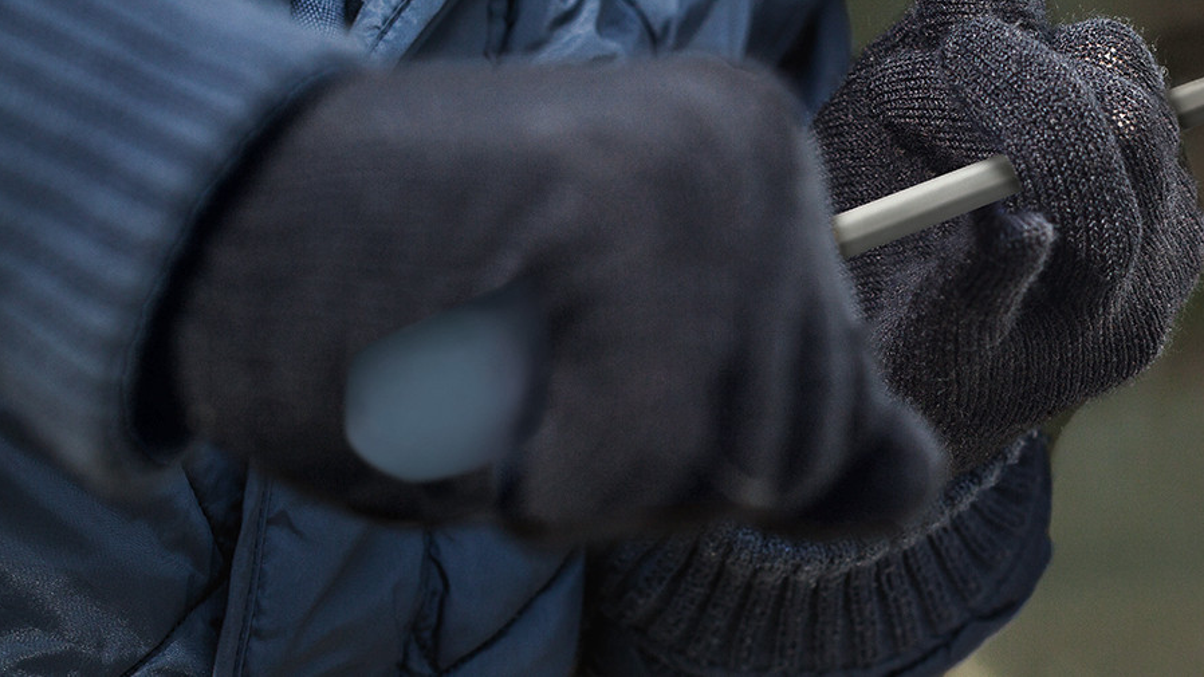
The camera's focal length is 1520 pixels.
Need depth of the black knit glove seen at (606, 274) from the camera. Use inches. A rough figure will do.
10 in
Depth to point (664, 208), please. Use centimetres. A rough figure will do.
26 cm
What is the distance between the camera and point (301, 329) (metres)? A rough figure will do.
0.26 m
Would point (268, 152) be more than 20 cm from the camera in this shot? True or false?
True
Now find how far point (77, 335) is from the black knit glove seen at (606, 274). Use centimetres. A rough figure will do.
9 cm
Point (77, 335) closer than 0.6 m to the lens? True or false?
True
